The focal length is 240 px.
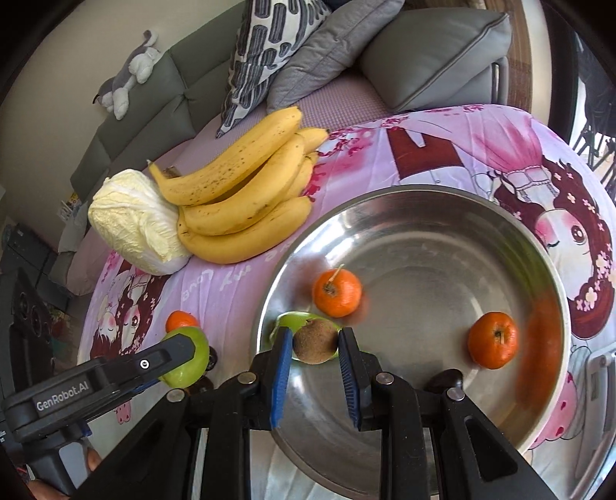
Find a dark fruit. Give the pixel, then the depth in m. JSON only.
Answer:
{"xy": [446, 378], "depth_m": 0.116}

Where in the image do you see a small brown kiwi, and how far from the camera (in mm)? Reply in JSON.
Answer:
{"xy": [315, 340], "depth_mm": 117}

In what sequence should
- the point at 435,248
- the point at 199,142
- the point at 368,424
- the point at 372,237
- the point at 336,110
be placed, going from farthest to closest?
the point at 199,142 > the point at 336,110 > the point at 372,237 > the point at 435,248 > the point at 368,424

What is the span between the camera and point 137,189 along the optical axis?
0.645 feet

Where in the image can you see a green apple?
(287, 321)

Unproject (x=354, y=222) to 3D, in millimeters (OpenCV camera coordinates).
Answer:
(35, -41, 191)

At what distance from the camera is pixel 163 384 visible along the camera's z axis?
0.221 meters

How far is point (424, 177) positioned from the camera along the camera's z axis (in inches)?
8.30

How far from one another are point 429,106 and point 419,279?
304 mm

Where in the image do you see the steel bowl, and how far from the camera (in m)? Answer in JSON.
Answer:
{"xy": [442, 230], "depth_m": 0.171}

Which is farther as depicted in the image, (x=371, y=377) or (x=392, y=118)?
(x=392, y=118)

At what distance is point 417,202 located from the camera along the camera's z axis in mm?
172

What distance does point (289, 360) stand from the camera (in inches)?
3.94

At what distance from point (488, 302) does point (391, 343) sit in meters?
0.081

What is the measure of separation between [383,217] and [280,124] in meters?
0.129

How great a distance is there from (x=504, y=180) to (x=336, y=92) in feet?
1.213

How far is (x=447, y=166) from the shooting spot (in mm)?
205

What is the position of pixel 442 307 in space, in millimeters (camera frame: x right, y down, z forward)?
(96, 26, 153)

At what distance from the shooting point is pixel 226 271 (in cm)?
26.1

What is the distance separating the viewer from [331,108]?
1.173 feet

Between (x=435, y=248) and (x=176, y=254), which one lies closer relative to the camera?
(x=435, y=248)
